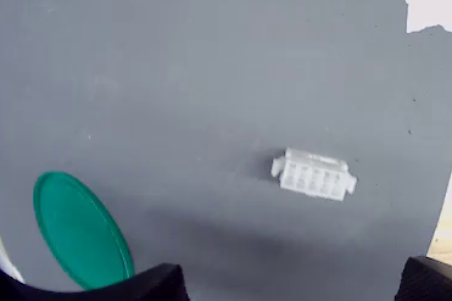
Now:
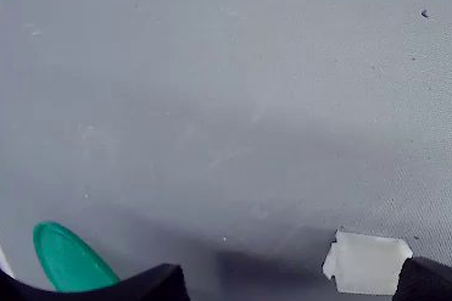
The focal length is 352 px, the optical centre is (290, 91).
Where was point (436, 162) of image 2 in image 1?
[366, 94]
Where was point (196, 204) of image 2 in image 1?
[179, 130]
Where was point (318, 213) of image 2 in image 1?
[272, 133]
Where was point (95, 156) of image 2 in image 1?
[100, 101]
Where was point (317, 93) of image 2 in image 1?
[269, 40]
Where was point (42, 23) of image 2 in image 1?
[55, 2]
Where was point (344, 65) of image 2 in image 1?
[288, 20]
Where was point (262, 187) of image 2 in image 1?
[229, 112]
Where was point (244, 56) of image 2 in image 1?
[217, 16]
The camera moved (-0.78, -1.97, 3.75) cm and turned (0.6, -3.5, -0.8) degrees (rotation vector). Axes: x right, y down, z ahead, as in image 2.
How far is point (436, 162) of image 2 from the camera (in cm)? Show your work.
Same point in image 1: (366, 94)
Lens distortion: too large to triangulate
Estimated depth ≈ 10.0 cm
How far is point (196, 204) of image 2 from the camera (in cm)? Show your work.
Same point in image 1: (179, 130)
Lens distortion: too large to triangulate
Estimated depth ≈ 10.5 cm
